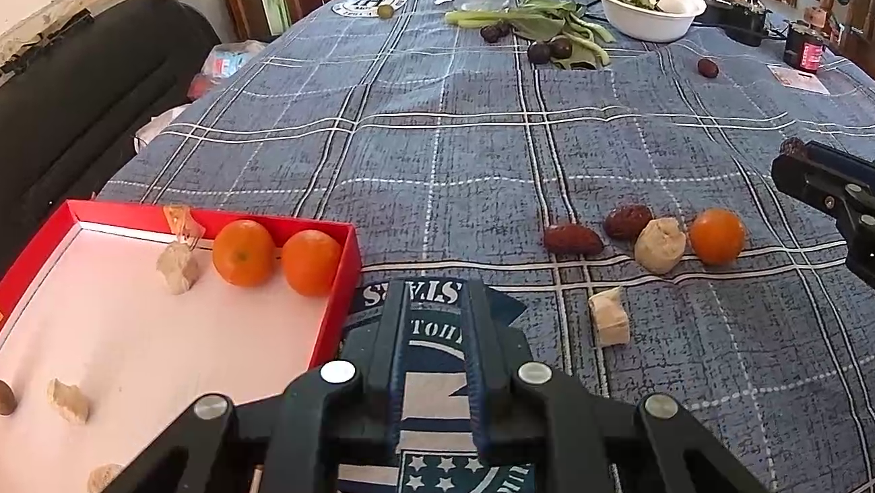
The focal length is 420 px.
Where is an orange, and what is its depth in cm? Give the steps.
Location: (310, 252)
Edge pixels: (299, 293), (318, 231)
Size in the image = sqrt((318 - 299)^2 + (293 - 231)^2) = 65 px
Real size ≈ 3.2 cm
Depth = focal length * real size / size in the image = 420 * 3.2 / 65 = 20.7 cm
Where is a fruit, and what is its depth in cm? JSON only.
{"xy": [243, 249], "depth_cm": 19.4}
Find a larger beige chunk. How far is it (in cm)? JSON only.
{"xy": [659, 246], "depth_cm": 18.9}
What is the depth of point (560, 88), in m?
0.34
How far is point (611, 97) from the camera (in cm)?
32.8
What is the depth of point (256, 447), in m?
0.06
